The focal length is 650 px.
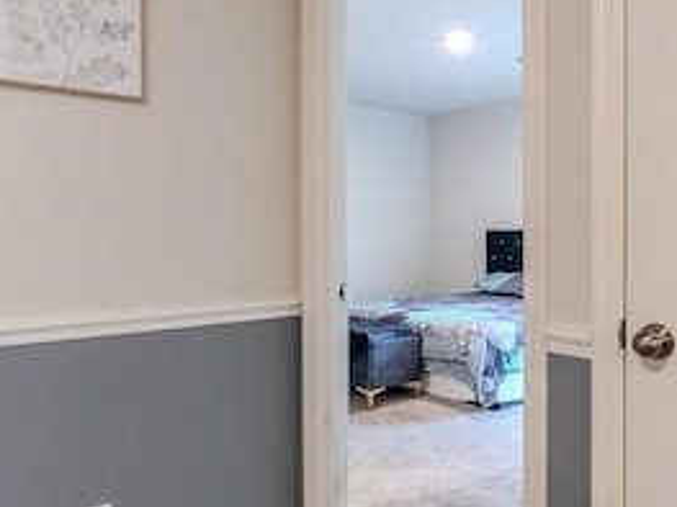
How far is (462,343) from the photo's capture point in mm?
4169

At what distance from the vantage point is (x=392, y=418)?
399 cm

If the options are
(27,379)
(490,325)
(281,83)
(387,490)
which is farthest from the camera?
(490,325)

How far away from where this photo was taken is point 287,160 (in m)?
2.07

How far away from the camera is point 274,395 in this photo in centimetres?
206

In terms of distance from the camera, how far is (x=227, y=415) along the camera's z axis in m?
1.96

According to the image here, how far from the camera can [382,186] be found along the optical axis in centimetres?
687

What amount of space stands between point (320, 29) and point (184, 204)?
0.68 metres

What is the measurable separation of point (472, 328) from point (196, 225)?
267 centimetres

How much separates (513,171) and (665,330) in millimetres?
5329

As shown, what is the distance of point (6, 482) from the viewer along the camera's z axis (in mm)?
1588

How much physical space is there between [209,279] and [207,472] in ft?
1.82

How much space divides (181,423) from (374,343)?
2452 mm

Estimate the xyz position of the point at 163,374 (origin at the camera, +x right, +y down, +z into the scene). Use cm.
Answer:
(-48, 33, 182)

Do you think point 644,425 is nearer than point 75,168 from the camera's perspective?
Yes

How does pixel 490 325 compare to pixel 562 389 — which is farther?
pixel 490 325

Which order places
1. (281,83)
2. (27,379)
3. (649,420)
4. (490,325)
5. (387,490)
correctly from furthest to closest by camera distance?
(490,325) > (387,490) > (281,83) > (27,379) > (649,420)

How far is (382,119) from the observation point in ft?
22.4

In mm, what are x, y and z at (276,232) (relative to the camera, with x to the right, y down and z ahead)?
(-190, -68, 2055)

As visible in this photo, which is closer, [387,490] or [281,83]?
[281,83]

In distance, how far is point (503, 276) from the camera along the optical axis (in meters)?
6.07

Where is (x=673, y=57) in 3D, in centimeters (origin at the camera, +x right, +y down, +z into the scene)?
(61, -36, 114)

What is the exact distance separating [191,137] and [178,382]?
69 cm
